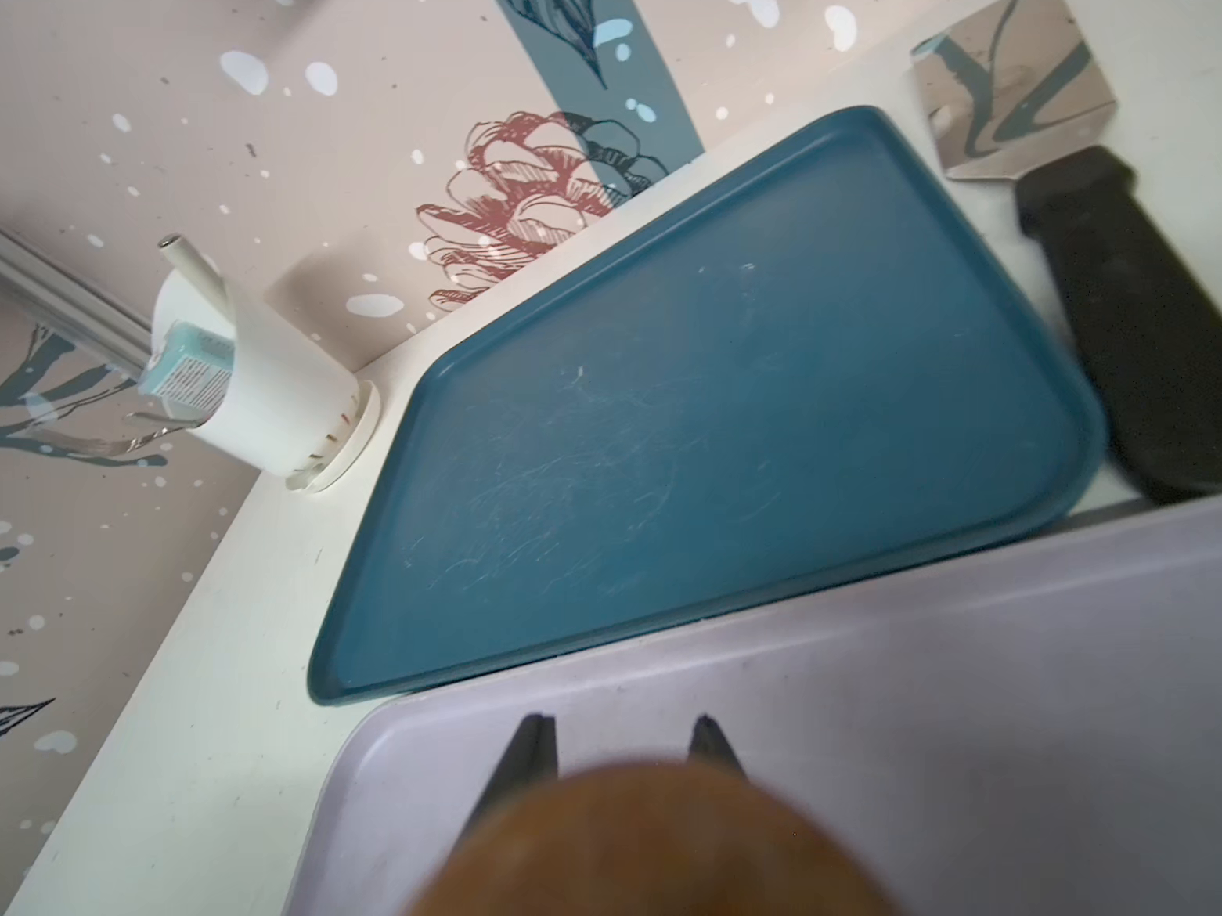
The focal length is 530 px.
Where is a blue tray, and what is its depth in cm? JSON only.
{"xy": [788, 405], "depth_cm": 22.4}
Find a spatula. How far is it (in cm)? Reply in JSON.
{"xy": [1018, 99], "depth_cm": 24.8}
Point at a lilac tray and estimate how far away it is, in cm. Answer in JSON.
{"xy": [1065, 722], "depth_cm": 12.7}
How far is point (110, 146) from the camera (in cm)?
46.4
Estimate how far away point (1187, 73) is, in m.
0.21
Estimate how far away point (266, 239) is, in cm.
52.0
